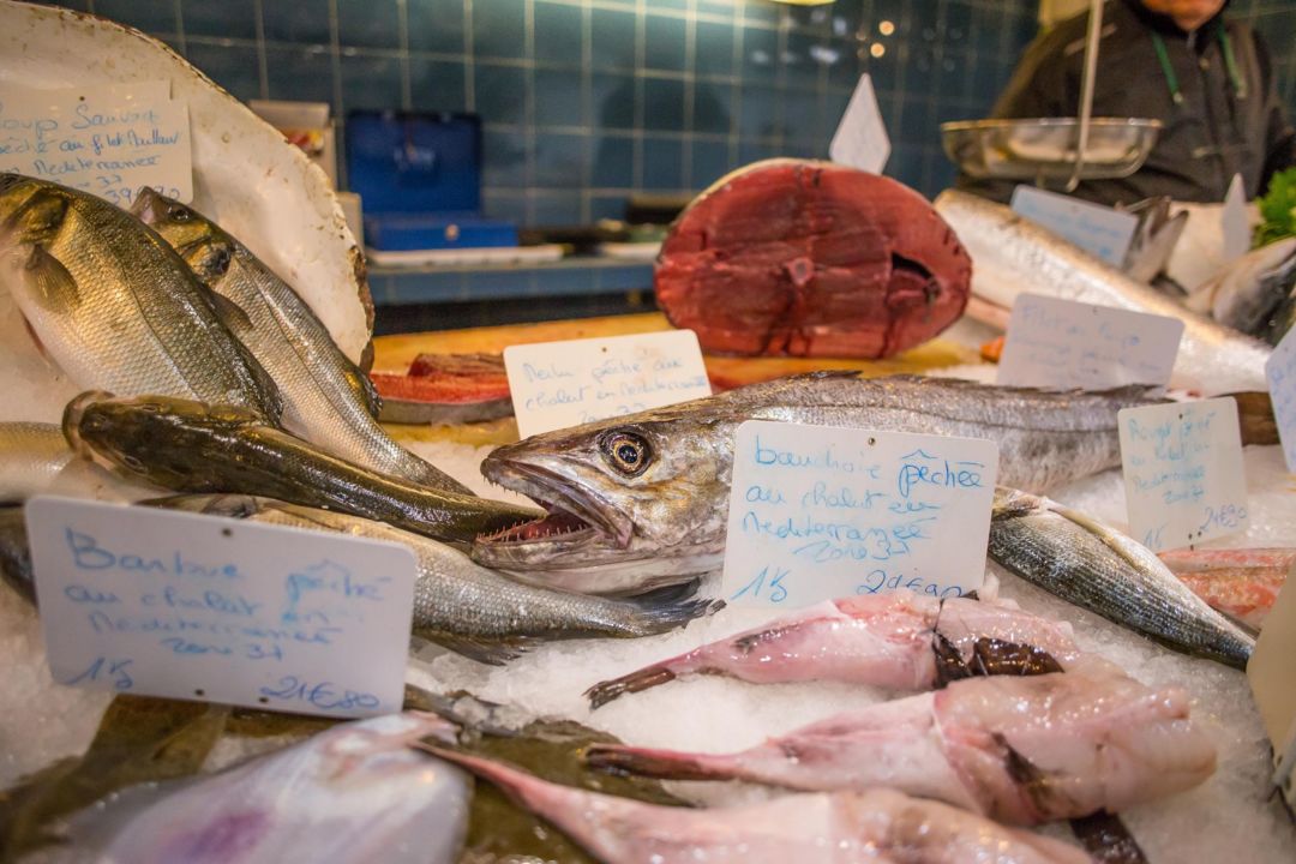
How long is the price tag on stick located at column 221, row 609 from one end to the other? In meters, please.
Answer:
0.122 meters.
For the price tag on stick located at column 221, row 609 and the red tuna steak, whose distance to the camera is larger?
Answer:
The red tuna steak.
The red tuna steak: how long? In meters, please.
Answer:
0.232 meters.
